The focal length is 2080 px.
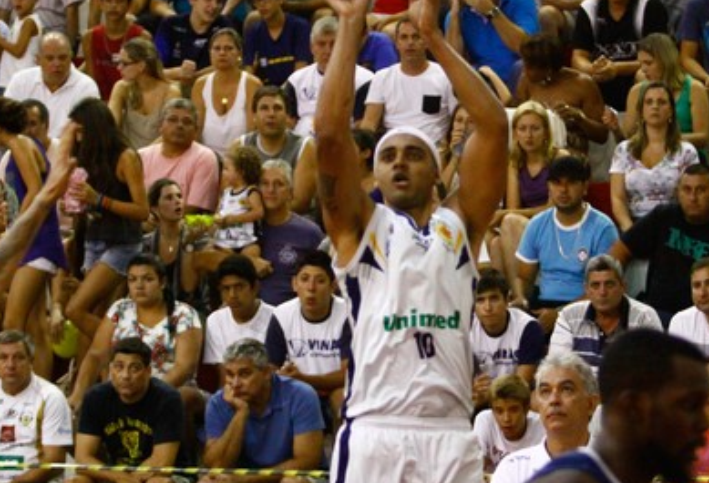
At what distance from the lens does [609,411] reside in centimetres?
477

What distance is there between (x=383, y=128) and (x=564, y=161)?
1.96 metres

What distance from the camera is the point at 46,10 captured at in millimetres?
17199

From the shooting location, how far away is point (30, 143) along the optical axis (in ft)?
40.9

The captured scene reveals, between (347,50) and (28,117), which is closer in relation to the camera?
(347,50)

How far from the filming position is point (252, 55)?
15751mm

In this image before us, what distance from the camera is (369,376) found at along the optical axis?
7242 mm

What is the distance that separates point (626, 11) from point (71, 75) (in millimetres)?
4053

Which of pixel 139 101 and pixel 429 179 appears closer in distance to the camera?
pixel 429 179

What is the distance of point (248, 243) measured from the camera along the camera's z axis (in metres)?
13.3

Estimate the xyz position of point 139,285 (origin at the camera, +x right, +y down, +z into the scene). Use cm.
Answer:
(-129, 26, 1251)

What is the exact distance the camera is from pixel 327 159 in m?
7.16

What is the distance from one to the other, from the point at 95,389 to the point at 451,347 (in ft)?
16.0

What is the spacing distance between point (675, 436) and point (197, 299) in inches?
344

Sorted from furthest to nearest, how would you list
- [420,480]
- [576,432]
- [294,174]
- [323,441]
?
[294,174], [323,441], [576,432], [420,480]

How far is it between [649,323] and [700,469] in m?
1.11

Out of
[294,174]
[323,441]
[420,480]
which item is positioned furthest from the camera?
[294,174]

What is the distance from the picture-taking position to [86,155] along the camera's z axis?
13285mm

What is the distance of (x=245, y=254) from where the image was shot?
13183 millimetres

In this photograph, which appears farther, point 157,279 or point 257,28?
point 257,28

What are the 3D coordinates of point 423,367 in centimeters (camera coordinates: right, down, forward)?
(24, 44, 721)

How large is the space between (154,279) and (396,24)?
11.5 feet

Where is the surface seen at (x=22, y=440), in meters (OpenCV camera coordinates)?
(-1.90, 1.14, 11.95)
